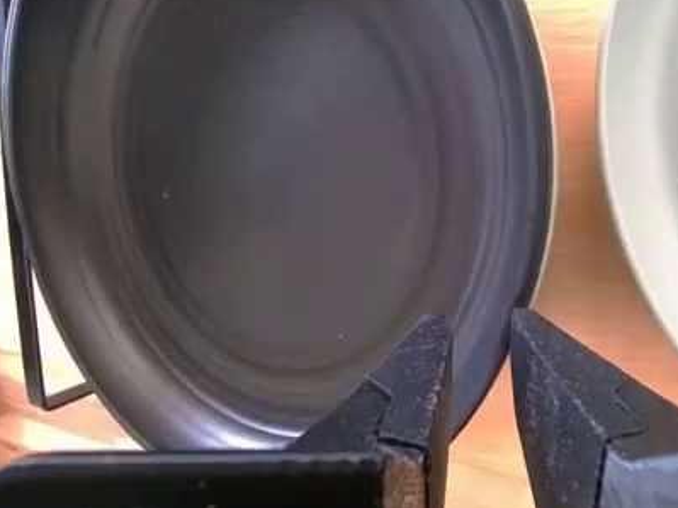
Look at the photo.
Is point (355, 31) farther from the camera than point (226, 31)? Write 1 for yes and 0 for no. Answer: 0
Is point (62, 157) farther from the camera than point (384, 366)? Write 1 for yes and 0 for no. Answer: 1
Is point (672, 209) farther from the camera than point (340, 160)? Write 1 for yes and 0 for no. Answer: 0
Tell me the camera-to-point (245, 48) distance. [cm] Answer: 18 centimeters
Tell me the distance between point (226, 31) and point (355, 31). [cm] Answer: 5 centimeters
